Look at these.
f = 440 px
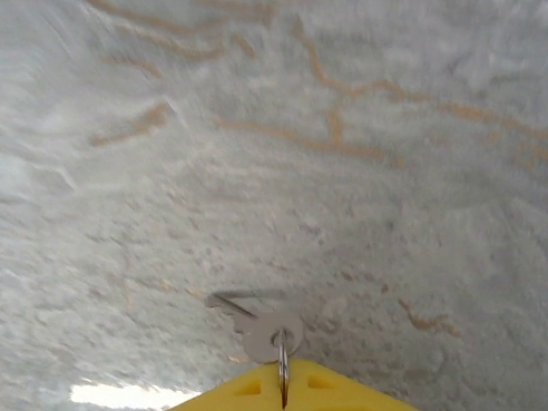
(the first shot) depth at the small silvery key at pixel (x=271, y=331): 4.2 inches
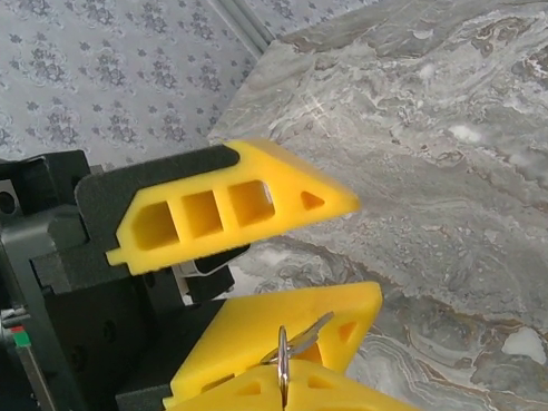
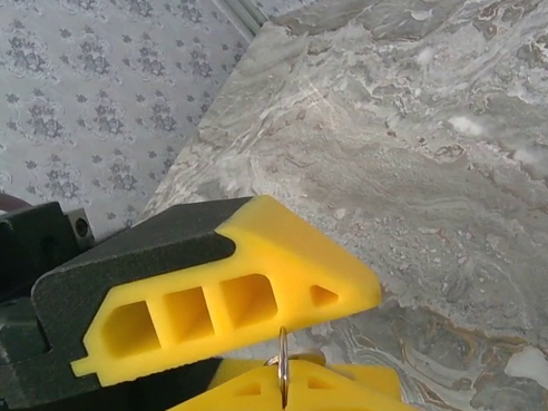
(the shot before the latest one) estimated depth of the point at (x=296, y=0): 28.0 inches
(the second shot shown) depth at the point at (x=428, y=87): 16.2 inches
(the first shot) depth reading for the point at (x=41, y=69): 4.7 inches
